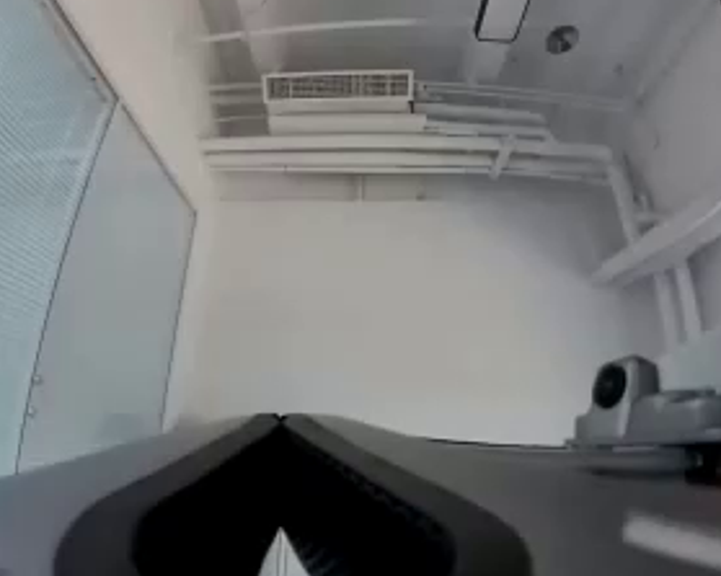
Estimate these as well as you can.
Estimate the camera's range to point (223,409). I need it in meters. About 2.253 m
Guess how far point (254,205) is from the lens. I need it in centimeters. About 265.0 cm
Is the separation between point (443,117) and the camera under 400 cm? Yes
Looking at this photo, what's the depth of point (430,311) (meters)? About 2.630 m
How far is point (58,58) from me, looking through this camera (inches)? About 35.7 in
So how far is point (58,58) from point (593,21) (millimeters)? About 3065 mm
